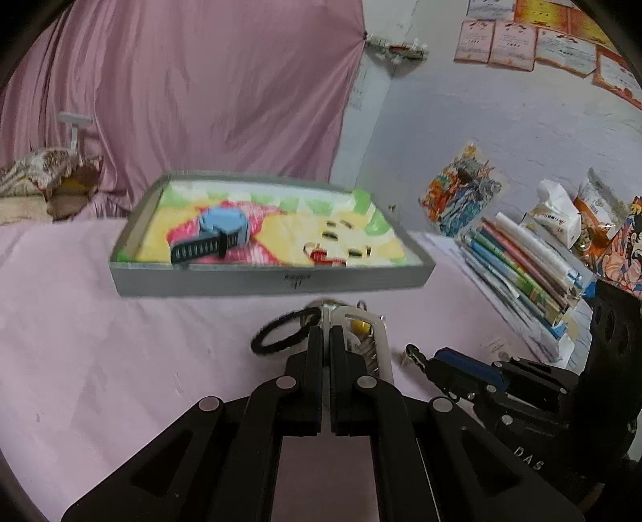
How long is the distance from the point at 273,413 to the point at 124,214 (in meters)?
1.364

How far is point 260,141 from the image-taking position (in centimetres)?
107.0

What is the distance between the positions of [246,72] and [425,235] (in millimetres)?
1053

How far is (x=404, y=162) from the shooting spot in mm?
1077

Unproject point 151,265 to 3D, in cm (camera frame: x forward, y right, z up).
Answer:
(15.5, -13.0, 0.4)

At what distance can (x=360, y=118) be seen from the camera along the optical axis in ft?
3.849

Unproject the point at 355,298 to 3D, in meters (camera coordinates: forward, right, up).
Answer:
(0.252, 0.034, -0.029)

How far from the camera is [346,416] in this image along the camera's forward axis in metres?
0.068

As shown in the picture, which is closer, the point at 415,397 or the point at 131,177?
the point at 415,397

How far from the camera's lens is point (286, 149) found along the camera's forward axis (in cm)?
113.2

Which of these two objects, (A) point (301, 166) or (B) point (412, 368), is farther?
(A) point (301, 166)

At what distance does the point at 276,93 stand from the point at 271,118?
5.30 inches

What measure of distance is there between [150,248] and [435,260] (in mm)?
408

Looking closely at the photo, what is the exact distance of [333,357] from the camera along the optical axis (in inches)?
3.95

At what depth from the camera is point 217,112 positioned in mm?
896

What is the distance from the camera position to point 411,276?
0.277 m

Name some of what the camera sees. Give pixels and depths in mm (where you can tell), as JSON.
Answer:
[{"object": "black hair tie", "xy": [281, 333]}, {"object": "tissue pack", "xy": [556, 217]}, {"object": "blue watch", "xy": [218, 231]}, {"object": "grey tray", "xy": [273, 281], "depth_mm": 208}]

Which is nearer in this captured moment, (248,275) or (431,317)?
(248,275)
